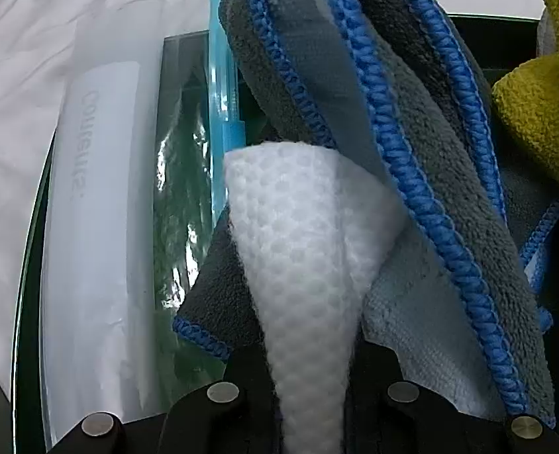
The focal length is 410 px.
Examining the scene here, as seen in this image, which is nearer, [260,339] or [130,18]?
[260,339]

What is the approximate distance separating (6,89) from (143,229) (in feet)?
0.504

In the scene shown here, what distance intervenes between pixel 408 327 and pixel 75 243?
0.093m

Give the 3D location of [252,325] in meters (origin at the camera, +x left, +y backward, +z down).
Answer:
(0.006, -0.093, 0.023)

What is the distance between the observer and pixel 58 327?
0.325ft

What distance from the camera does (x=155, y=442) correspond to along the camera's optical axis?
69 mm

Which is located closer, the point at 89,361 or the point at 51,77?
the point at 89,361

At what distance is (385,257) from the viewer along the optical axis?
3.60 inches

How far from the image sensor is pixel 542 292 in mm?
116

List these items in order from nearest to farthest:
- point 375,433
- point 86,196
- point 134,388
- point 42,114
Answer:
point 375,433, point 134,388, point 86,196, point 42,114

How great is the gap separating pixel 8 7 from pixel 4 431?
0.285 metres

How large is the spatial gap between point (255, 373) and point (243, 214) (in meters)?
0.035

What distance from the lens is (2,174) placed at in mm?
158

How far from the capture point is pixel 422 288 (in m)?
0.086

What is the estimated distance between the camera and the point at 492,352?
7.0 centimetres

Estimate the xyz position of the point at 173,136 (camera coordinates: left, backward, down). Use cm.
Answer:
(3.8, -13.8, -3.2)

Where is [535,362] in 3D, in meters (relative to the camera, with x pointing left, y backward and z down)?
(-0.055, -0.072, 0.030)

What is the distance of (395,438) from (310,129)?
7.4 cm

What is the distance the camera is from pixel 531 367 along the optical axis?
0.235 feet

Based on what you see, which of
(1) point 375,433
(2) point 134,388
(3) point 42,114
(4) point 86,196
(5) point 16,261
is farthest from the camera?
(3) point 42,114

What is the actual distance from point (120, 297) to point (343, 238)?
60mm

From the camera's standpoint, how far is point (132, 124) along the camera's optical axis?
0.124 meters

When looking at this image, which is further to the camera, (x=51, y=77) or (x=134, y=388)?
(x=51, y=77)
